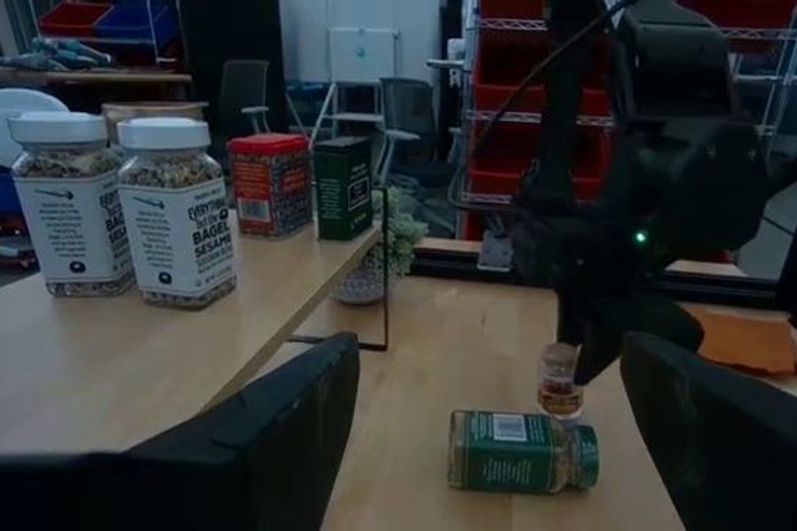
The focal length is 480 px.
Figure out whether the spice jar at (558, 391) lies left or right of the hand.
Right.

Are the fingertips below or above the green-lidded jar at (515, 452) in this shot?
Above.

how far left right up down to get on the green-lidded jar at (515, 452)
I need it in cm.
3.6 cm right, 17.8 cm down.

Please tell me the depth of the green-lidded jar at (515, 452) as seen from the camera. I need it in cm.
33.3 cm.

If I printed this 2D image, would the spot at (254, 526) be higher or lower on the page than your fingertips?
Lower.

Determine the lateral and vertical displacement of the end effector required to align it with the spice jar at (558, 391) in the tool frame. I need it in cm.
7.7 cm right, 16.8 cm down.

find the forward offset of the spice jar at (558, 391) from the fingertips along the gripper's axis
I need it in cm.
23.3 cm.

